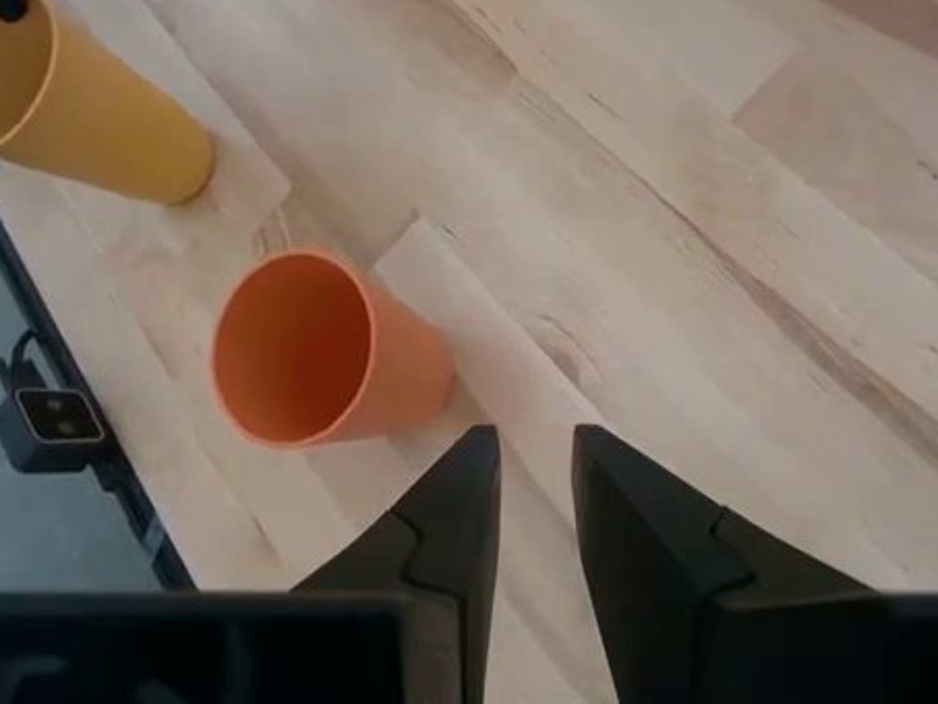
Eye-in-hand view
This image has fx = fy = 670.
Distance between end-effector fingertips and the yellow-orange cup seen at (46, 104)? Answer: The gap is 33.4 centimeters.
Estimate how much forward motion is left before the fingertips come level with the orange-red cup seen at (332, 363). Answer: Roughly 21.2 centimeters.
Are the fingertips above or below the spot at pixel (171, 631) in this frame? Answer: The fingertips appear above the spot at pixel (171, 631) in the frame.
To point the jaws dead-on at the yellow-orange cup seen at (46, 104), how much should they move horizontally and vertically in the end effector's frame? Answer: Go 22.1 centimeters to the left and 4.8 centimeters up.
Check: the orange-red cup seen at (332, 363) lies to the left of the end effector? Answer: Yep.
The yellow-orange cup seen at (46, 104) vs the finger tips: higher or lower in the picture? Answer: In the picture, the yellow-orange cup seen at (46, 104) appears higher than the finger tips.
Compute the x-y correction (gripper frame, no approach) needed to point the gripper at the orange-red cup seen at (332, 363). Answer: To line the gripper up with the orange-red cup seen at (332, 363) in its own frame, it should move 8.3 centimeters to the left and 7.4 centimeters down.
